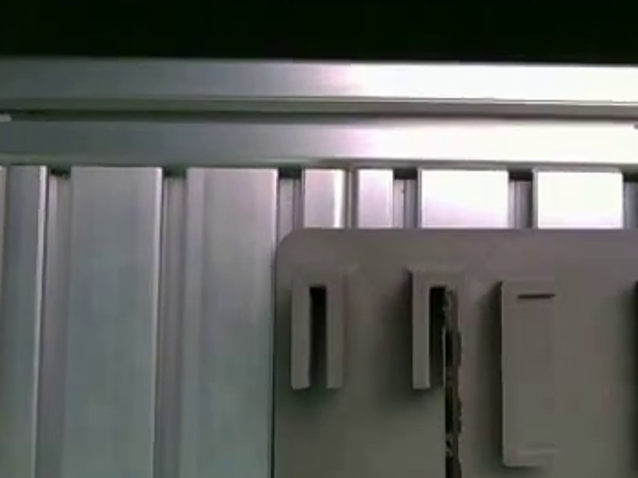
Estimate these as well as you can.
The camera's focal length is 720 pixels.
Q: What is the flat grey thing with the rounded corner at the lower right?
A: It looks like a panel or plate with raised, slotted pieces on its face, though its exact purpose isn't clear.
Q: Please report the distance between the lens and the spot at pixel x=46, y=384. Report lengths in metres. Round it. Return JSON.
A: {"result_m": 0.25}
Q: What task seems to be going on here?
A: Unclear; no action is visible
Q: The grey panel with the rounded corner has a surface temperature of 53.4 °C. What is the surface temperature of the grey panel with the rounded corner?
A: The grey panel's surface temperature is 53.4 °C.
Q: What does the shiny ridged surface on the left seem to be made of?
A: Silvery metal, perhaps aluminum
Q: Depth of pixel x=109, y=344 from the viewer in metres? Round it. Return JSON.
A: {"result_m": 0.25}
